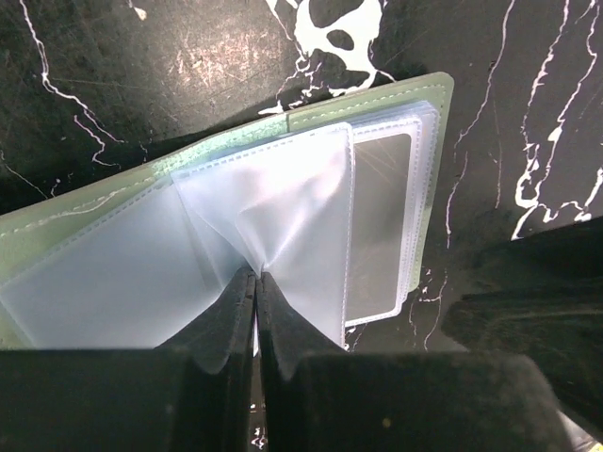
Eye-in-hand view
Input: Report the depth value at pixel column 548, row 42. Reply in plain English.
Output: The camera's distance to pixel column 548, row 42 comes out to 16 cm.
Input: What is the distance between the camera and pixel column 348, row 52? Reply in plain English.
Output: The distance between the lens and pixel column 348, row 52 is 12 cm.
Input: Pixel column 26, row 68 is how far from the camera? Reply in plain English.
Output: The camera's distance to pixel column 26, row 68 comes out to 9 cm.
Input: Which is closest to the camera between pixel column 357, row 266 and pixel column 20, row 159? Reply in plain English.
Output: Pixel column 357, row 266 and pixel column 20, row 159 differ in depth, and the closer of them is pixel column 20, row 159.
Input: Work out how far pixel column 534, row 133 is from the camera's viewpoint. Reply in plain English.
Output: Relative to the camera, pixel column 534, row 133 sits at a depth of 19 cm.
